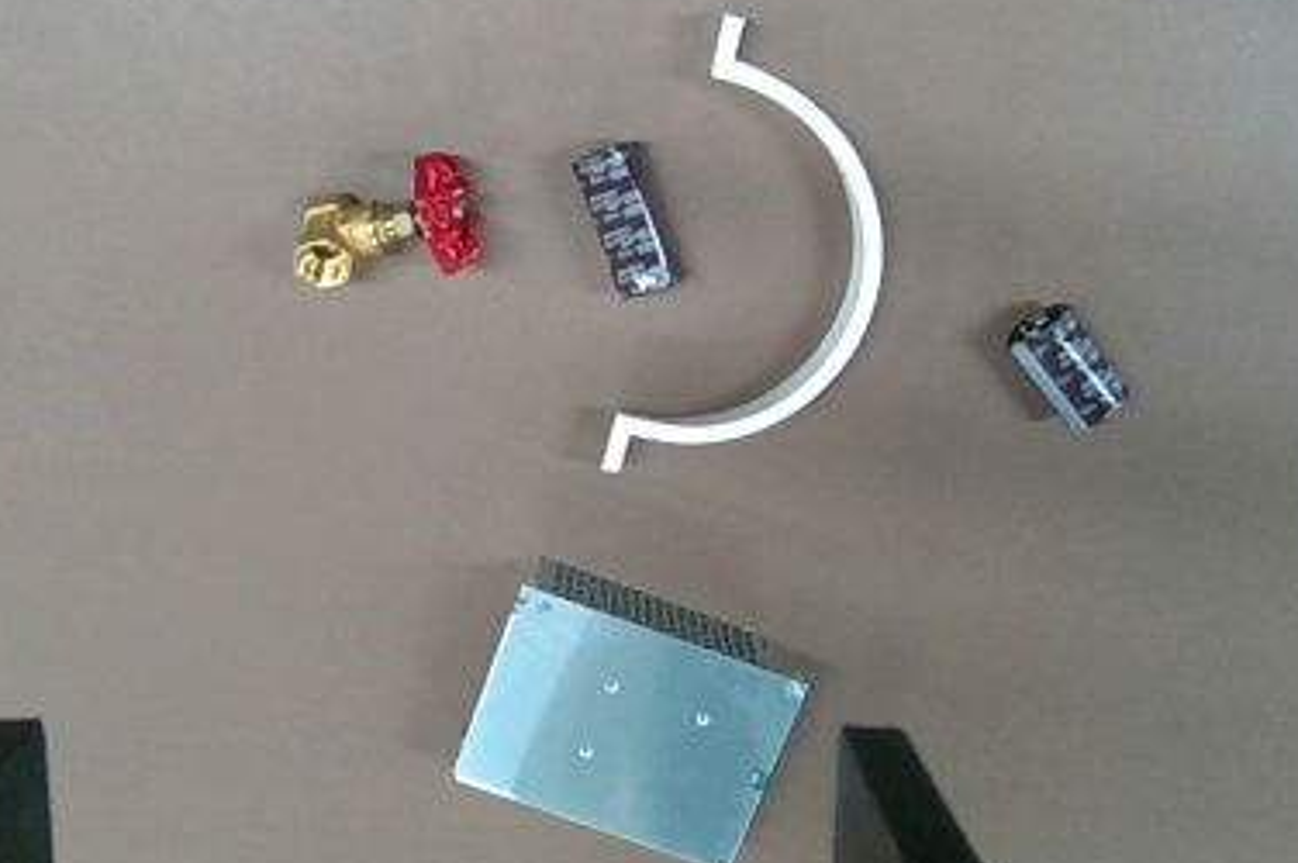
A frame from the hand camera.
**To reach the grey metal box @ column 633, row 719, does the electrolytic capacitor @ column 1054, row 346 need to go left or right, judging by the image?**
left

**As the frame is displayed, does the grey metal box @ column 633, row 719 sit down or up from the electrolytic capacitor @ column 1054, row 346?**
down

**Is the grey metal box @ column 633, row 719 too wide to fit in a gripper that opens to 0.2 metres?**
no

